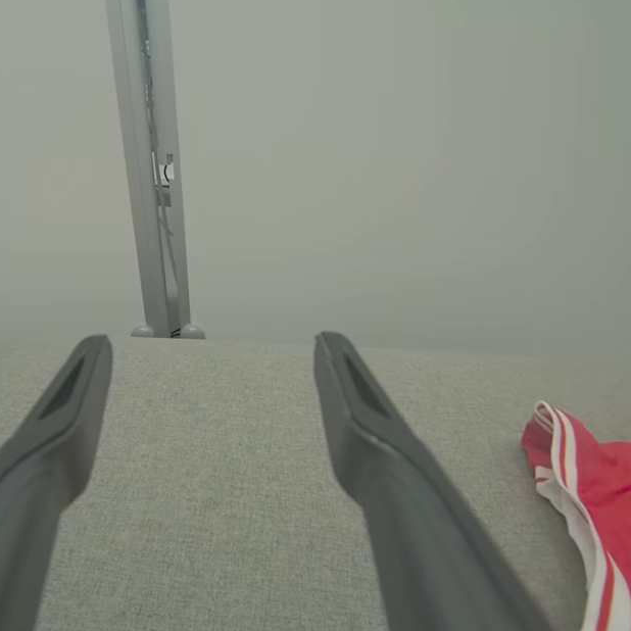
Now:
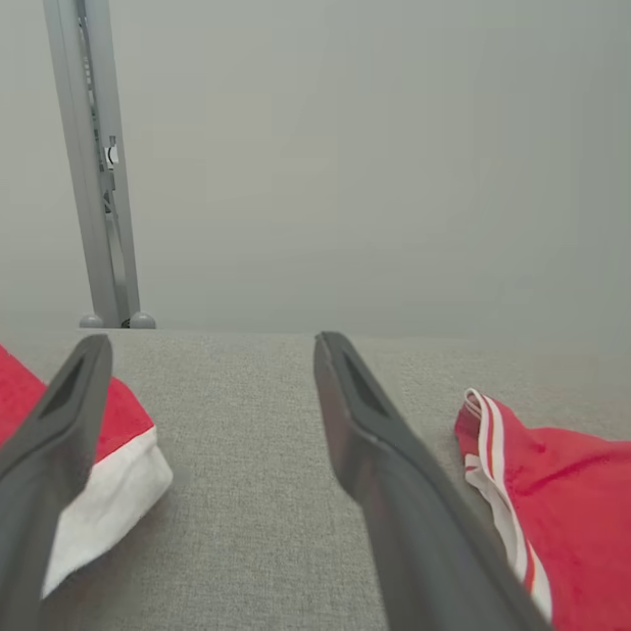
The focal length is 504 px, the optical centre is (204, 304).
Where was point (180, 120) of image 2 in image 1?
[235, 139]
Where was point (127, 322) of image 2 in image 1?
[176, 332]
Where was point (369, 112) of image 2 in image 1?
[422, 130]
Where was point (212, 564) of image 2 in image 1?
[291, 561]
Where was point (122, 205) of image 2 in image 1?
[175, 220]
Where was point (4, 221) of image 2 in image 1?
[63, 234]
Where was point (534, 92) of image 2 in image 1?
[592, 109]
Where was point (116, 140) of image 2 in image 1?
[173, 158]
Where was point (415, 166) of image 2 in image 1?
[469, 183]
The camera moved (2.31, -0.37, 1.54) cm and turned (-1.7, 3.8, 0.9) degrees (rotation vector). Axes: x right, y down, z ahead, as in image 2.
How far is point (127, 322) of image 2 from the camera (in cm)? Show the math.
Match in image 1: (176, 332)
Lens distortion: small
With the camera's turn undone = (176, 332) rotated by (1.7, -3.8, -0.9) degrees = (143, 318)
Shift in x = 143 - 127 = 16 px
Pixels from centre = 143 - 204 = -61 px
Depth = (focal length × move right - pixels from centre × move ahead) / shift = (504 × 2.31 - (-61) × 1.54) / 16 = (1164.24 - (-93.94)) / 16 = 1258.18 / 16 = 78.6 cm
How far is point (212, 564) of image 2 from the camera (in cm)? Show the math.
Match in image 1: (291, 561)
Lens distortion: small
With the camera's turn undone = (291, 561) rotated by (1.7, -3.8, -0.9) degrees = (260, 539)
Shift in x = 260 - 212 = 48 px
Pixels from centre = 260 - 204 = 56 px
Depth = (focal length × move right - pixels from centre × move ahead) / shift = (504 × 2.31 - 56 × 1.54) / 48 = (1164.24 - 86.24) / 48 = 1078 / 48 = 22.5 cm
